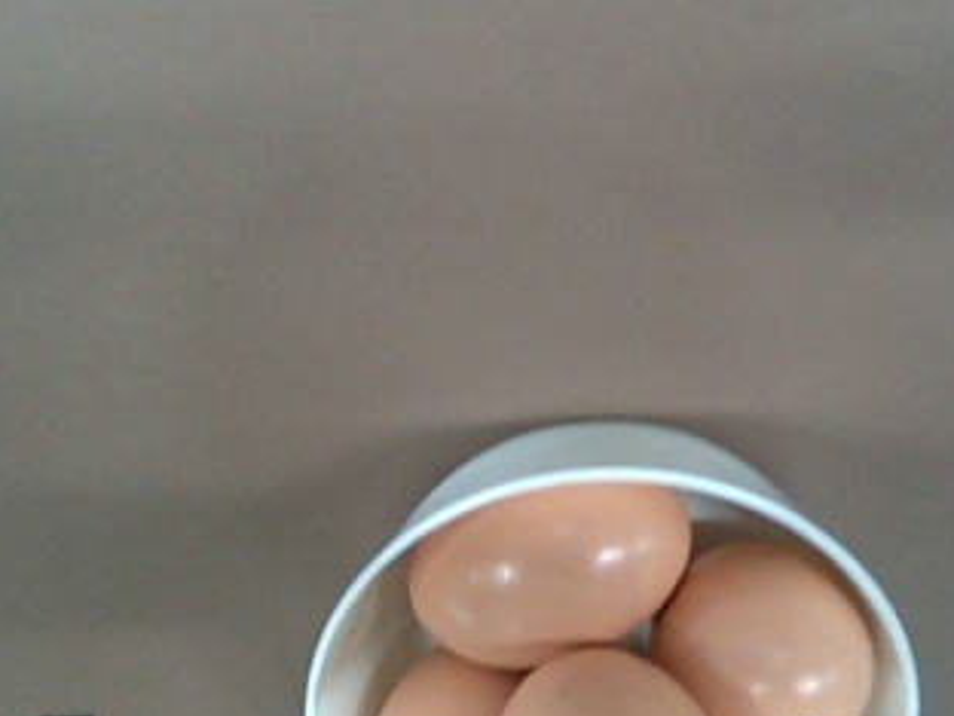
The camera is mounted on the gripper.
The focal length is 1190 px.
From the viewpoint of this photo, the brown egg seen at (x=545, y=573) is 22 cm away.
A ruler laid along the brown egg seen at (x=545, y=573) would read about 6 cm.
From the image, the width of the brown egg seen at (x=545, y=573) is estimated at 3 cm.
